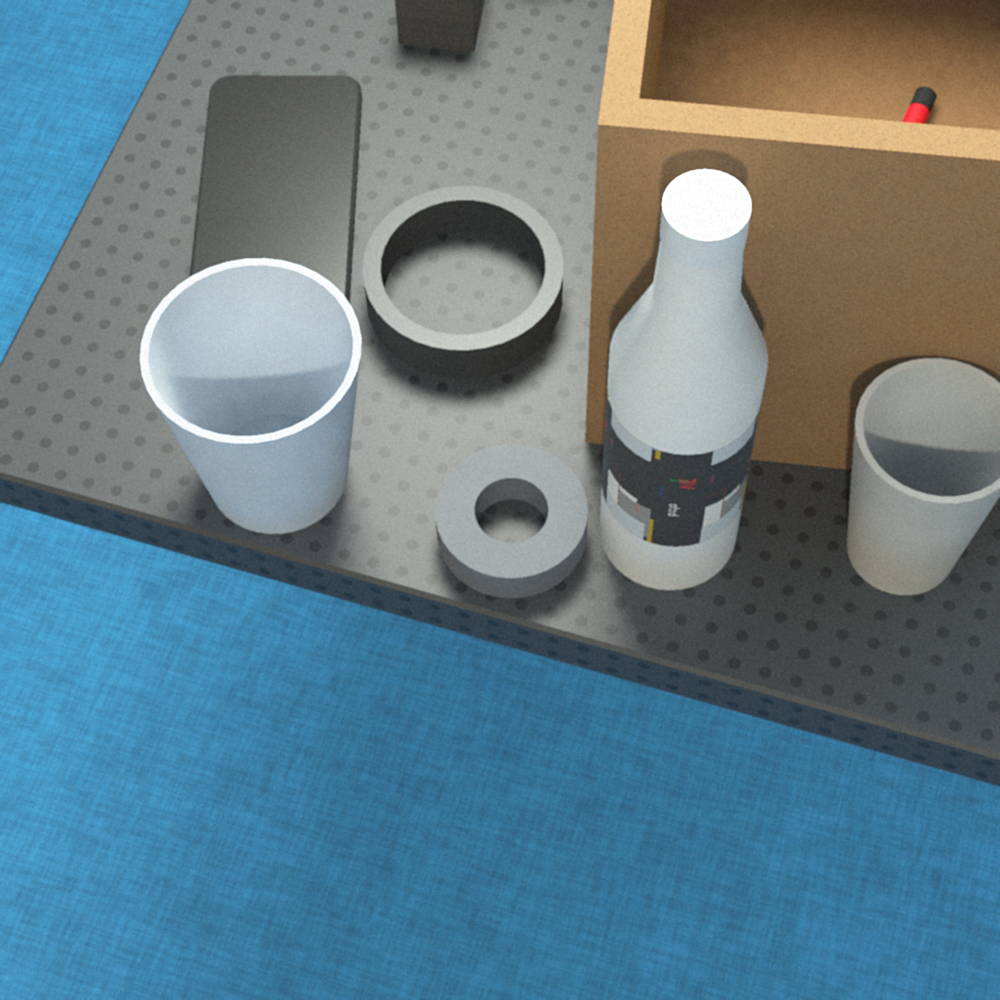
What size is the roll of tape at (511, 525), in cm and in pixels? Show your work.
Physical size ≈ 6.9 cm
Edges: (511, 444), (511, 597)
Size in pixels = 597 - 444 = 153 px
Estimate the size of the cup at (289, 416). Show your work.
Physical size ≈ 11.8 cm
Edges: (202, 271), (339, 498)
Size in pixels = sqrt((339 - 202)^2 + (498 - 271)^2) = 265 px
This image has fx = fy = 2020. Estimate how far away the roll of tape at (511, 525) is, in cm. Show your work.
Depth = focal length * physical size / size in pixels = 2020 * 6.9 / 153 = 91.1 cm
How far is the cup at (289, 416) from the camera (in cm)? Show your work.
Depth = focal length * physical size / size in pixels = 2020 * 11.8 / 265 = 89.9 cm
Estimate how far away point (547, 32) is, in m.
1.028
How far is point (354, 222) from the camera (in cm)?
96.8
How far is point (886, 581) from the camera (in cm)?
86.0
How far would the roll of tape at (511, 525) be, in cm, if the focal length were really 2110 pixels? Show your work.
Depth = focal length * physical size / size in pixels = 2110 * 6.9 / 153 = 95.2 cm
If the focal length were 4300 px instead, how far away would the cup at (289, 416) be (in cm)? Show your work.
Depth = focal length * physical size / size in pixels = 4300 * 11.8 / 265 = 191.5 cm
